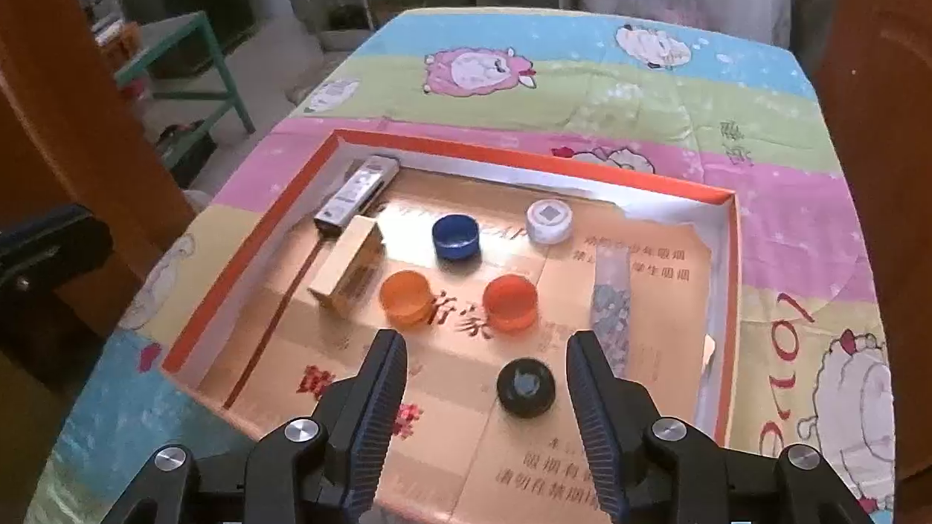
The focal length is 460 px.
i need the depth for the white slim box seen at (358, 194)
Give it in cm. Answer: 31.7 centimeters.
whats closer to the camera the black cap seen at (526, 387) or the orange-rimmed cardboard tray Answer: The black cap.
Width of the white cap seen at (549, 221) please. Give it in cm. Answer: 2.9 centimeters.
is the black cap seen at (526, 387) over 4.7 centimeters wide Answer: No.
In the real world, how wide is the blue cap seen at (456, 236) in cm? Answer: 2.8 centimeters.
